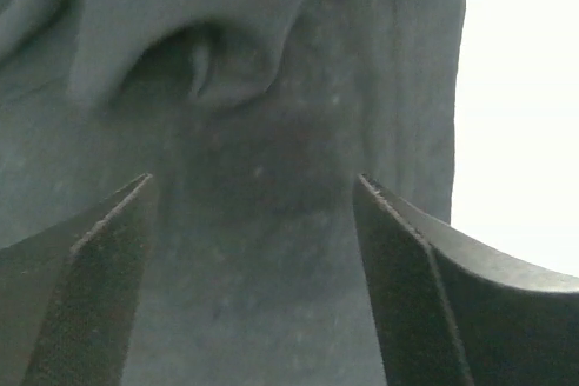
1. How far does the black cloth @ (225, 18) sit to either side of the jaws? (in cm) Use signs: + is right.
-0.9
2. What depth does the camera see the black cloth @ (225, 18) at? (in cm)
14.2
